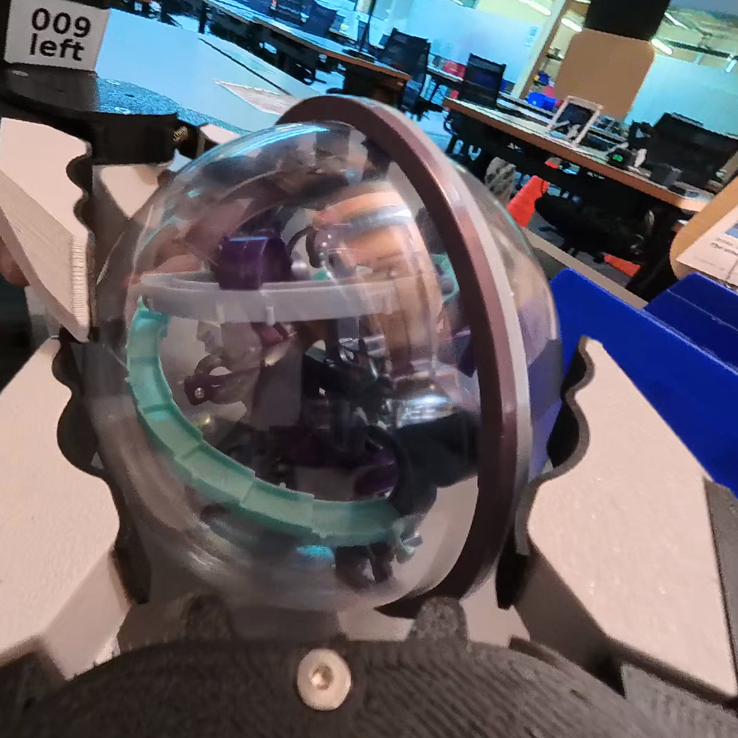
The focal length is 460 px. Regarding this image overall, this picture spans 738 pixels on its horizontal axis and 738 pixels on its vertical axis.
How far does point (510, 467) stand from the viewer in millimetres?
103

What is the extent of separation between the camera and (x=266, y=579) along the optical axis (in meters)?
0.119

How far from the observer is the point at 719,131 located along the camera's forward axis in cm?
533.0

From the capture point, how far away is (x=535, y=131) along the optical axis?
82.23 inches

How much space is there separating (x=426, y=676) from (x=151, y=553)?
16.1cm

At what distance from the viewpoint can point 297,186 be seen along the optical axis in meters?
0.119

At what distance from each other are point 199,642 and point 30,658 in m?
0.022

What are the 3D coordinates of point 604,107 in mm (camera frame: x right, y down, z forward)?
(866, -991, 1824)

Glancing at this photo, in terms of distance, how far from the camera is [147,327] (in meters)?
0.117

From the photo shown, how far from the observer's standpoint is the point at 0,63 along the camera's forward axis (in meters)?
0.171

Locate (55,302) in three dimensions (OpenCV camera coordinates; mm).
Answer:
(-77, -16, 104)

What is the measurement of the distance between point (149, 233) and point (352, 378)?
2.83 inches

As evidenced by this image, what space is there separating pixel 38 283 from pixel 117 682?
9.9 cm

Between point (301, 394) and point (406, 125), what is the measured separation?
7.2 cm

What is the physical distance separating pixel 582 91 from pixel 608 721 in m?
2.256

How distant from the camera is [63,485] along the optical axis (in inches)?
2.82

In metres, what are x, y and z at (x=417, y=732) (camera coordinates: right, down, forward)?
(0.004, 0.036, 0.048)

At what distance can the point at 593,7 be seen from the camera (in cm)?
174.9
